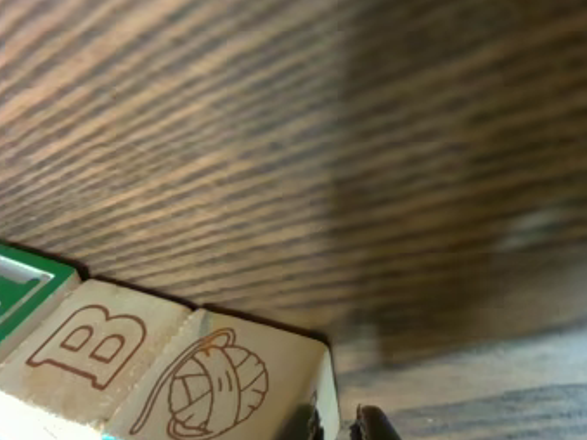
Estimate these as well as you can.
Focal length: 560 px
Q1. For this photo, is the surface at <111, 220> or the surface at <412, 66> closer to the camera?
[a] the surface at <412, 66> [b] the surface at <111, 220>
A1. [a] the surface at <412, 66>

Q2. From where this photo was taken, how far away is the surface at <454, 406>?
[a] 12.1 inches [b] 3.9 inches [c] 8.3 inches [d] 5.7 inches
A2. [b] 3.9 inches

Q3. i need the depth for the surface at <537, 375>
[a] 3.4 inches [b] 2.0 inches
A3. [a] 3.4 inches

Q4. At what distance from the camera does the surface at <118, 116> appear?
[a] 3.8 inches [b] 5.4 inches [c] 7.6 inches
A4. [a] 3.8 inches

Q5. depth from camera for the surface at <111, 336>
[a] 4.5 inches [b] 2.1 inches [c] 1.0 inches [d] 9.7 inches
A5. [a] 4.5 inches

